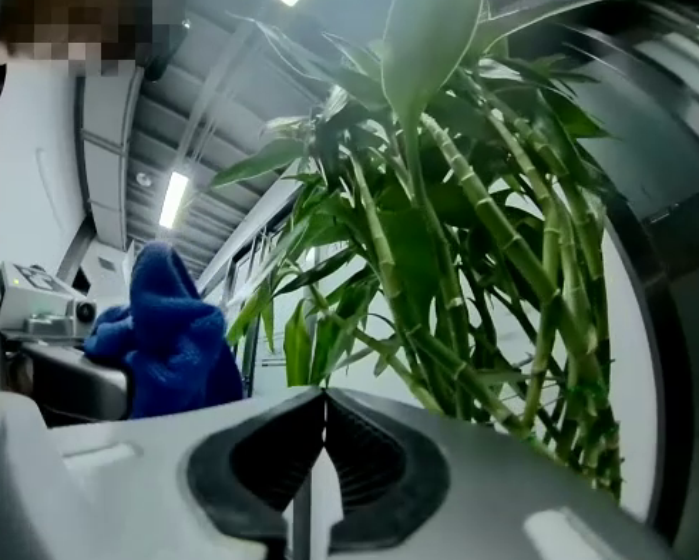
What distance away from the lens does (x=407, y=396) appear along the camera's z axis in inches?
23.69

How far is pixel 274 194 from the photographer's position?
225.6 centimetres

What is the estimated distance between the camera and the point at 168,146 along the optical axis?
1.72 metres

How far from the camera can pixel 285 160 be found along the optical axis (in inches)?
10.98

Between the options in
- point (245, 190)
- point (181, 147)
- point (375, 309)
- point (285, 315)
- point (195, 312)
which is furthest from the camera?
point (245, 190)

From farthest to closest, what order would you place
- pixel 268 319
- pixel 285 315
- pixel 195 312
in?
pixel 285 315 → pixel 268 319 → pixel 195 312

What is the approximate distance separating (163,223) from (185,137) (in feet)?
4.91

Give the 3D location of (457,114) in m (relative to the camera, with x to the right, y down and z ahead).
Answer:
(0.141, -0.207, 0.219)

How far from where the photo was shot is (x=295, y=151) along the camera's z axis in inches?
10.80

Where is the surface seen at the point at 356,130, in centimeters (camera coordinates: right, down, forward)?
(1.4, -22.1, 28.1)

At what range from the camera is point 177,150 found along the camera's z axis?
1.80 m

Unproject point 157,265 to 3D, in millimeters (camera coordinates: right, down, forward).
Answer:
(-73, -6, 63)

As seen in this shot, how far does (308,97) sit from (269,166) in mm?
2041

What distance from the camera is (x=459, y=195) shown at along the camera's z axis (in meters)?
0.28

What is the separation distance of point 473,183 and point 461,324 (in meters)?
0.11

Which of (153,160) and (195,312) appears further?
(153,160)

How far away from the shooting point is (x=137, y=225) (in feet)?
8.79

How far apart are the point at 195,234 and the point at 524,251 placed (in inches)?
161.77

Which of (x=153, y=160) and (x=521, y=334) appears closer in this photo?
(x=521, y=334)

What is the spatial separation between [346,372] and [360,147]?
75.3cm

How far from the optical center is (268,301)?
28.6 centimetres

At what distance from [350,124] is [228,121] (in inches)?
90.69

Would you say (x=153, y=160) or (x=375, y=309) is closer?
(x=375, y=309)
